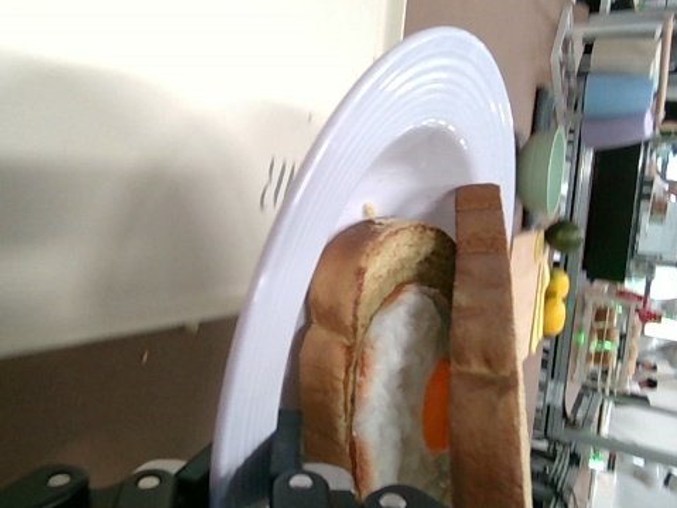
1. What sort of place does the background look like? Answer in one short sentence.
It looks like a bright indoor room with shelves and various items set out in it.
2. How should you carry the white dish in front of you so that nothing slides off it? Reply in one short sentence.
Grip it firmly by the rim and keep it level while moving slowly.
3. Need depth of the surface at (142, 75) from the camera. Report lengths in centimetres. A rough figure will do.
Approximately 23 centimetres.
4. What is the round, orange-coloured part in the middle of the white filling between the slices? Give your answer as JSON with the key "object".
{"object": "egg yolk"}
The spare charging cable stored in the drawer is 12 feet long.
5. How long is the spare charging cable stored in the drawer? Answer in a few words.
12 feet
6. How much farther from the viewer is the surface at (375, 344) than the surface at (253, 343)? Report lengths in centimetres. A rough figure will do.
Approximately 6 centimetres.
7. How far does the camera sit from the surface at (314, 94)? Report lengths in centimetres. A rough figure will do.
Approximately 34 centimetres.
